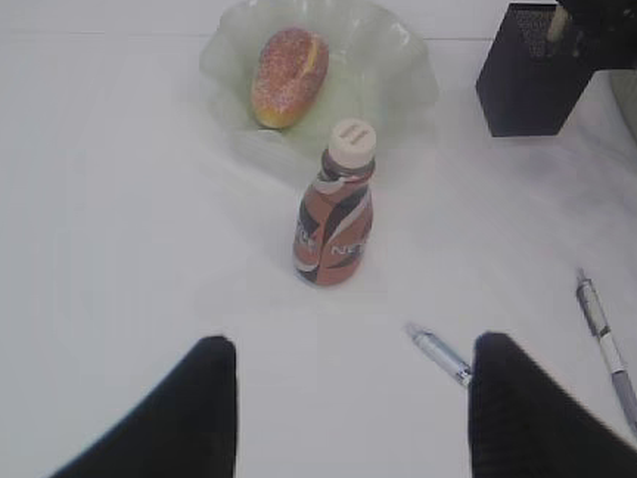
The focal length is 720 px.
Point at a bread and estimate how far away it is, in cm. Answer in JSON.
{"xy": [292, 61], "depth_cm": 65.7}
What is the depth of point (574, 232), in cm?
66.4
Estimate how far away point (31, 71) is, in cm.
68.9
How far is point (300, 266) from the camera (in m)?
0.59
